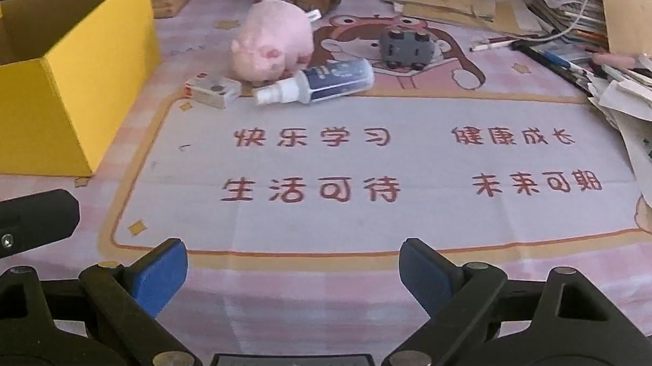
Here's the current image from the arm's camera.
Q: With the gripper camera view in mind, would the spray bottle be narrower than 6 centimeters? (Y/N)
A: Y.
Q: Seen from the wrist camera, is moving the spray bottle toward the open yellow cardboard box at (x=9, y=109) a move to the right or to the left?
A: Left.
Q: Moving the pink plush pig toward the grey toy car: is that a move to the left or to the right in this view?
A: Right.
